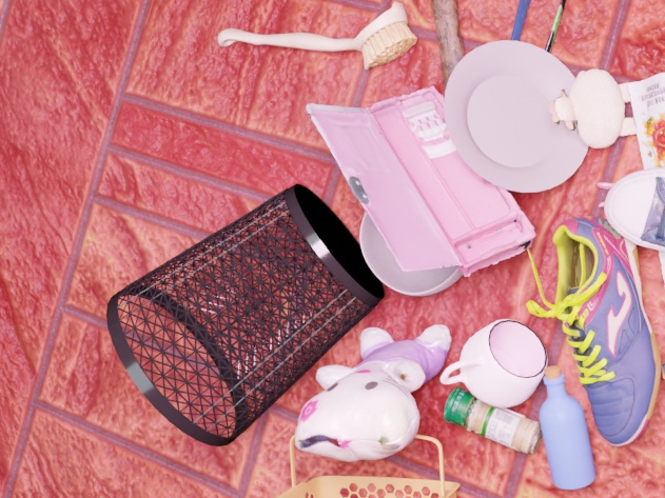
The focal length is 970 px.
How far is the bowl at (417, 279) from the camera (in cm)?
110.1
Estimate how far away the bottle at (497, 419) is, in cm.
107.5
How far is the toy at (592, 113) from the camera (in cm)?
104.7
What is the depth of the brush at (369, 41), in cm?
117.4
